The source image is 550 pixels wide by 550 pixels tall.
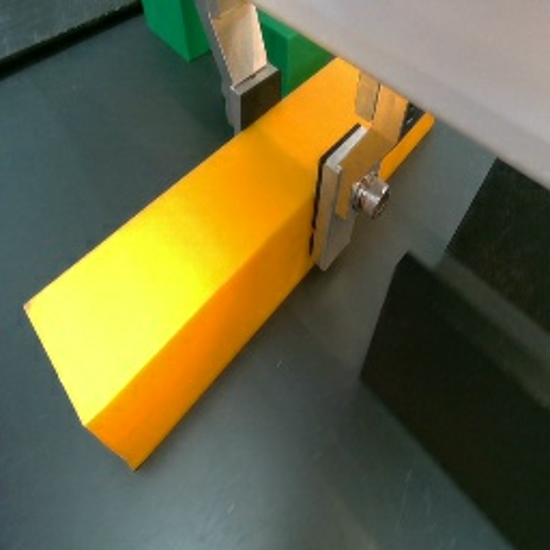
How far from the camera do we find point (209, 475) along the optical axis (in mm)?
110

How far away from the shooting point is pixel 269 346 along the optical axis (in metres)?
0.131

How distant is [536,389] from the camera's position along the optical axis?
7.0 cm

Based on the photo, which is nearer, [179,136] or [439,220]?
[439,220]

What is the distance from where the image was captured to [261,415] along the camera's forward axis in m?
0.119

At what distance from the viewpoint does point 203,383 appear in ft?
0.386

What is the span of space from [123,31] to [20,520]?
0.258m

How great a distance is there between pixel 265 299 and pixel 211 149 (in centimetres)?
9.4

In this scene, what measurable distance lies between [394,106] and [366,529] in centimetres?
9.3

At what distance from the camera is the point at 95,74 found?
0.760ft

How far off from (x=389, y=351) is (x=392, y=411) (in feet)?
0.080

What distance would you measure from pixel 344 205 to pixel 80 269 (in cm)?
8.4

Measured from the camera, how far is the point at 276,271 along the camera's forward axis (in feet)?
0.396

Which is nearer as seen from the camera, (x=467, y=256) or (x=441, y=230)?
(x=467, y=256)

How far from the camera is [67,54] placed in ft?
0.808

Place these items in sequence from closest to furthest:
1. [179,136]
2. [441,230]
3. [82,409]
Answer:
[82,409], [441,230], [179,136]

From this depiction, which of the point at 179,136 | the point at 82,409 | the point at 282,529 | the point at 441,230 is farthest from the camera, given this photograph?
the point at 179,136

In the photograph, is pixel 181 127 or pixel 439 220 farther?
pixel 181 127

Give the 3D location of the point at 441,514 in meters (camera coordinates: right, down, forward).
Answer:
(0.054, 0.055, 0.103)

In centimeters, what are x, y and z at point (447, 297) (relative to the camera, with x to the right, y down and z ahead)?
(4.3, 0.4, 8.1)

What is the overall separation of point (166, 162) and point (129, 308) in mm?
106

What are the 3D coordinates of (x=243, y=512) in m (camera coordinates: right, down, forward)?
(-0.008, 0.055, 0.105)

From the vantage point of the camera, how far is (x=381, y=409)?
0.119 m
